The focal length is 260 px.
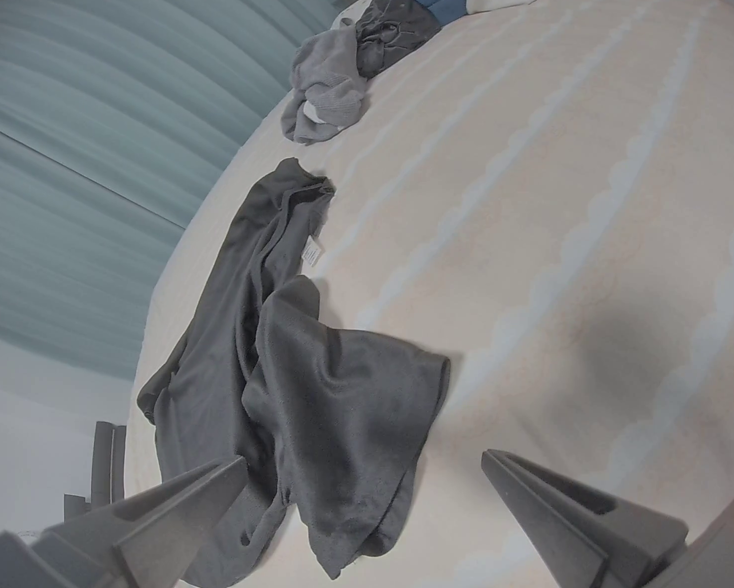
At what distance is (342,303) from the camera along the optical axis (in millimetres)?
192

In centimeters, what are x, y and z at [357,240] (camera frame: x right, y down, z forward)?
(-0.7, -4.4, 21.3)

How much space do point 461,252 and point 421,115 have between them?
18.3cm

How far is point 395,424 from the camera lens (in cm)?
12.3

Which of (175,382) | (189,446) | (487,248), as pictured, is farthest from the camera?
(175,382)

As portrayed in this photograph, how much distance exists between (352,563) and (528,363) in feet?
0.480

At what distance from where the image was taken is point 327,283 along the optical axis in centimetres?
21.2

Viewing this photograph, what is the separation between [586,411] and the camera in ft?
0.266

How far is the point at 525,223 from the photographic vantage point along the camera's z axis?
13.3cm

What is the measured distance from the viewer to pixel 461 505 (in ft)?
0.299

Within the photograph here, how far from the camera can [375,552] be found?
0.307ft

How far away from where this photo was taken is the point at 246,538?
14.4 centimetres

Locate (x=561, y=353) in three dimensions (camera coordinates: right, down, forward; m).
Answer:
(0.087, 0.024, 0.097)

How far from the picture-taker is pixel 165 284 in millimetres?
883

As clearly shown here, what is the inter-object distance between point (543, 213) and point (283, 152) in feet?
1.587

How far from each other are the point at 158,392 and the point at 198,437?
0.204m

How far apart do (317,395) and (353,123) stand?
1.136 ft

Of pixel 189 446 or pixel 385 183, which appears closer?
pixel 385 183

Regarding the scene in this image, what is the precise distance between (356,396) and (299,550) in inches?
4.75

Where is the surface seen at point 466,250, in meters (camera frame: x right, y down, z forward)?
(0.059, -0.027, 0.149)

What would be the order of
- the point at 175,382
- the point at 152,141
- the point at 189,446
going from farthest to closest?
1. the point at 152,141
2. the point at 175,382
3. the point at 189,446

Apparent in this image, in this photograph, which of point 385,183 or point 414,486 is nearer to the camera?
point 414,486
